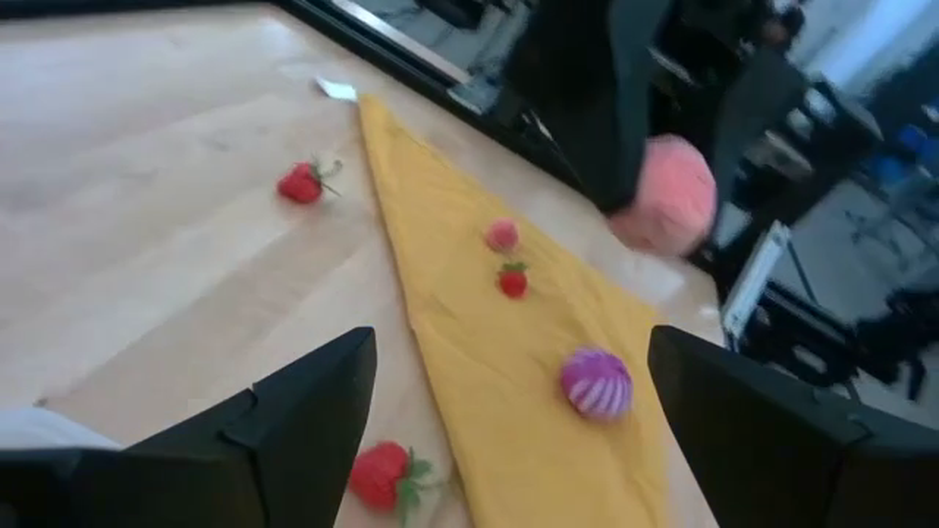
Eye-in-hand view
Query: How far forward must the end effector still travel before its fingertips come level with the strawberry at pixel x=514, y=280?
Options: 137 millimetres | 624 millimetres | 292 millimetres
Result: 292 millimetres
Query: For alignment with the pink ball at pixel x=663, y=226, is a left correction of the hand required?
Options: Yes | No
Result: No
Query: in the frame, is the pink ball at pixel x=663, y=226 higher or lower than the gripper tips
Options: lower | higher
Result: higher
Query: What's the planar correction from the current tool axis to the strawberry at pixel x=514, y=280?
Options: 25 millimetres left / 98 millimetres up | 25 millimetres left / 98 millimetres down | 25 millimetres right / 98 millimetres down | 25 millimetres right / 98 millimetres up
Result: 25 millimetres right / 98 millimetres down
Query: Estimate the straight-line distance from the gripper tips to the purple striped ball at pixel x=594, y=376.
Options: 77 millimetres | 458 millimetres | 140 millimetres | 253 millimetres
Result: 253 millimetres
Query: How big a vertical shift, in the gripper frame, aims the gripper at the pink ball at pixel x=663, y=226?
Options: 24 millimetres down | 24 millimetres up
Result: 24 millimetres up
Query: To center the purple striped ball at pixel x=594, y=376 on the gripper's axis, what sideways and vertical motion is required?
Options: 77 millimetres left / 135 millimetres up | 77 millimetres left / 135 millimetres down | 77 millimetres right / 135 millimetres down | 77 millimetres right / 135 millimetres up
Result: 77 millimetres right / 135 millimetres down
